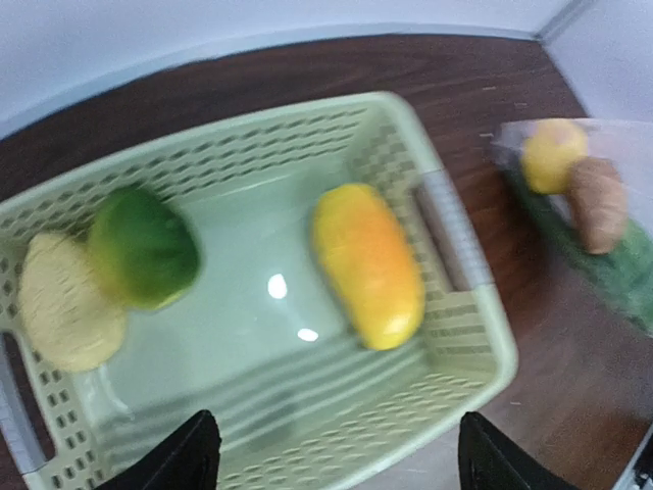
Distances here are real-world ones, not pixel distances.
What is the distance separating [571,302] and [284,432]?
0.344 metres

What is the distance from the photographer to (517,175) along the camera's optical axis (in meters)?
0.327

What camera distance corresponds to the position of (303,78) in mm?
300

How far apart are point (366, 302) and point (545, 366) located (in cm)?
23.7

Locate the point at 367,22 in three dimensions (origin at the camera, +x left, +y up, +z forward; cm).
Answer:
(-4.0, 28.6, 35.5)

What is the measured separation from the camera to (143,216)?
16.6 cm

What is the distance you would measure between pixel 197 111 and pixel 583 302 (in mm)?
469

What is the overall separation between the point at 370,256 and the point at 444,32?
1.229 feet

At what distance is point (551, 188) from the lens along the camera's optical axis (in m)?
0.298

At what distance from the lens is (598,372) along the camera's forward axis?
0.332m

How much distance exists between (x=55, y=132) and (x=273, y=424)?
0.308 m

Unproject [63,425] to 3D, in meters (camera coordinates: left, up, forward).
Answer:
(0.176, -0.110, 0.156)

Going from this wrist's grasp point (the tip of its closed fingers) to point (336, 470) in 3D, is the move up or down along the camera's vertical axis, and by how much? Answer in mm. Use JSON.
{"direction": "down", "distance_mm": 66}

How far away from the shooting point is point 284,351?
0.237 metres

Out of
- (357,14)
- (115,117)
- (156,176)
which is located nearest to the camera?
(156,176)

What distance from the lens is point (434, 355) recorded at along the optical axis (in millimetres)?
262

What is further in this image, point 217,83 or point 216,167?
point 217,83

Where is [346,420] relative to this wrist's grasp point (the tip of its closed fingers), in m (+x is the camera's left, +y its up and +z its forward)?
(-0.007, -0.066, 0.136)

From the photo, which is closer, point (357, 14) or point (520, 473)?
point (520, 473)

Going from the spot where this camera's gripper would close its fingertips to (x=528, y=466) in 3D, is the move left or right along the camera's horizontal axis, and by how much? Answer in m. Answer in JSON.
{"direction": "right", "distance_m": 0.042}

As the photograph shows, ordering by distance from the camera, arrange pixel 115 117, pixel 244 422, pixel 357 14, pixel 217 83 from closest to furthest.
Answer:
pixel 244 422 < pixel 115 117 < pixel 217 83 < pixel 357 14

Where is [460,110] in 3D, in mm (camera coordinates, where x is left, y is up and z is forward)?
(-143, 165, 350)

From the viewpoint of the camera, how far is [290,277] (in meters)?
0.250

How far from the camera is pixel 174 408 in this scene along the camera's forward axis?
20.6cm

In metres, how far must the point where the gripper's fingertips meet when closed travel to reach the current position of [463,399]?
0.129

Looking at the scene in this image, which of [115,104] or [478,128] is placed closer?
[115,104]

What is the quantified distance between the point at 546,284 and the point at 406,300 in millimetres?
216
